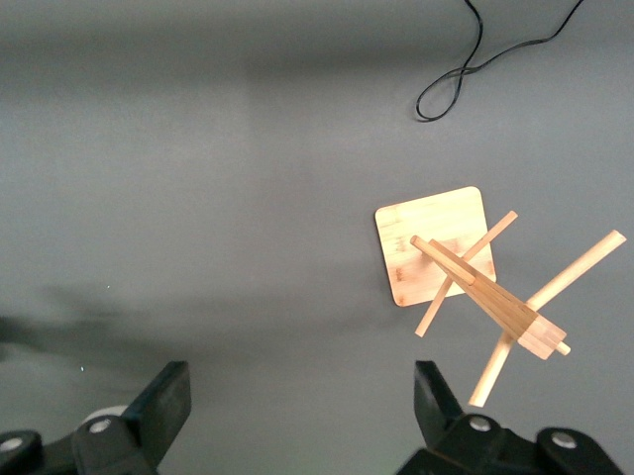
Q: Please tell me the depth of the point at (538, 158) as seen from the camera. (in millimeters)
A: around 571 mm
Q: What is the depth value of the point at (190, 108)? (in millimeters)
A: around 585 mm
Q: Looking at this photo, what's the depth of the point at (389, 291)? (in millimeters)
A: around 614 mm
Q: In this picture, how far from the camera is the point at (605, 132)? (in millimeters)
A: around 560 mm
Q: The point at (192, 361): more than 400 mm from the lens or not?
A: yes
